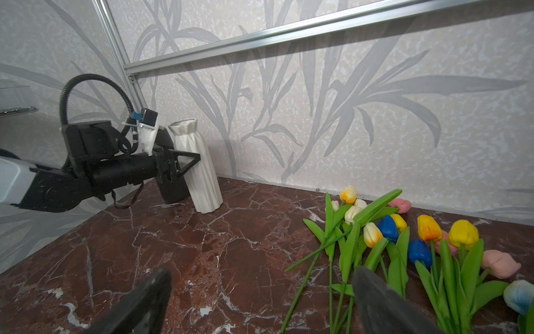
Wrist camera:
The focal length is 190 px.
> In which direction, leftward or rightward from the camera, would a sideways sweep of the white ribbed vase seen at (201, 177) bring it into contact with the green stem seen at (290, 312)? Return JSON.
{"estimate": "rightward"}
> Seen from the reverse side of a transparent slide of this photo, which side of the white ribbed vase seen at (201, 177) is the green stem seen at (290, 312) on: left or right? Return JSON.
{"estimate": "left"}
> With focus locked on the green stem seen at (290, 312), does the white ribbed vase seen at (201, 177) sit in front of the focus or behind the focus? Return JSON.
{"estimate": "behind the focus"}
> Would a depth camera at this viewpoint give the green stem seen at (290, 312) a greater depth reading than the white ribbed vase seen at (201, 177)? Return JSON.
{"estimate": "no"}
